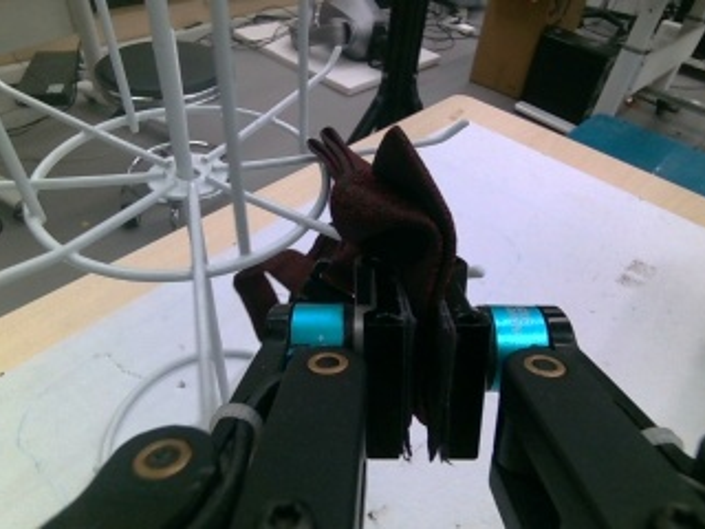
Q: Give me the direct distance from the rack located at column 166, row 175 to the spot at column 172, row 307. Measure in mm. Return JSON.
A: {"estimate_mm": 241}
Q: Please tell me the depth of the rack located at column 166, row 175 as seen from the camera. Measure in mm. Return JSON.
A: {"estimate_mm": 169}
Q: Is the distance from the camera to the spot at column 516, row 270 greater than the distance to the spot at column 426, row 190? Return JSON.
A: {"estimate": true}
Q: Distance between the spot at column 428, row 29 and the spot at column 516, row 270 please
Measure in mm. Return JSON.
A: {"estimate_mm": 2882}
